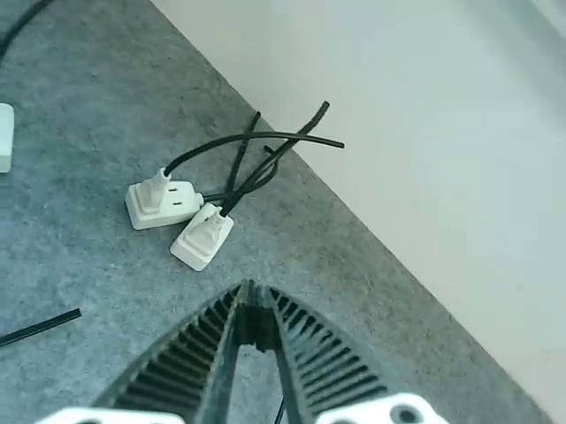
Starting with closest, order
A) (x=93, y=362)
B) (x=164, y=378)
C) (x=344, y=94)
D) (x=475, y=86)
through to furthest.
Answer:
(x=164, y=378) < (x=93, y=362) < (x=475, y=86) < (x=344, y=94)

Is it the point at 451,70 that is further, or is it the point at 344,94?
the point at 344,94

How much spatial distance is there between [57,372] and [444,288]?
0.362 metres

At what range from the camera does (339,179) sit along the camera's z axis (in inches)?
16.89

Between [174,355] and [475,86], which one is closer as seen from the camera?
[174,355]

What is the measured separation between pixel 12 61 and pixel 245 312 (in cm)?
29.1

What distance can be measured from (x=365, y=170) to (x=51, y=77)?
282 mm

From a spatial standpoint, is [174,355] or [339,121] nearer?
[174,355]

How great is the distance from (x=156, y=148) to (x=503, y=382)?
0.434 m

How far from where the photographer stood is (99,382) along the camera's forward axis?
23.6 cm

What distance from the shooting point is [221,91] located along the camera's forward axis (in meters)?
0.391

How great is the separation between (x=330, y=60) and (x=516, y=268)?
0.849 feet

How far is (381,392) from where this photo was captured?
3.32 inches

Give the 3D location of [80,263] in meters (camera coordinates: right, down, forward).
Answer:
(-0.138, 0.033, 0.258)

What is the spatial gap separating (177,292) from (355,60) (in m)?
0.242

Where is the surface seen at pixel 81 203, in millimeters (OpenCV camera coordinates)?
(-146, -6, 275)

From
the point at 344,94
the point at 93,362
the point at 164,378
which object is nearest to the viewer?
the point at 164,378

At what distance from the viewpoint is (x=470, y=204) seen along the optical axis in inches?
14.42

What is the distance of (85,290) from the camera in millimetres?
253

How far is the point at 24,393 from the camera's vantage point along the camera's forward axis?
213 millimetres

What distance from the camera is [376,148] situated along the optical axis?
15.26 inches

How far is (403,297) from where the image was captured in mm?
413

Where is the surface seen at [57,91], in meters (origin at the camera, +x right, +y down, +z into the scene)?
(-0.176, -0.090, 0.298)
